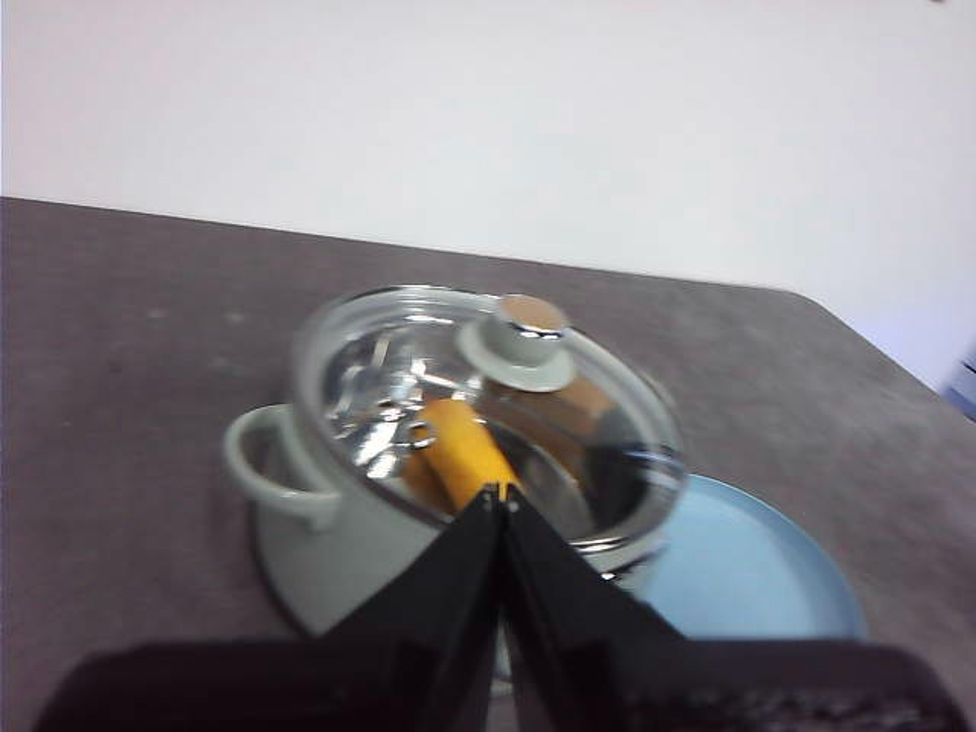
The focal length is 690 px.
<question>Which way to the lid located at 584,430 from the tool tip, left or right?</question>
<answer>With respect to the fingers, the lid located at 584,430 is located on the right.</answer>
<question>How far off is the lid located at 584,430 from whoever took this picture?</question>
<answer>The camera is separated from the lid located at 584,430 by 49.0cm.</answer>
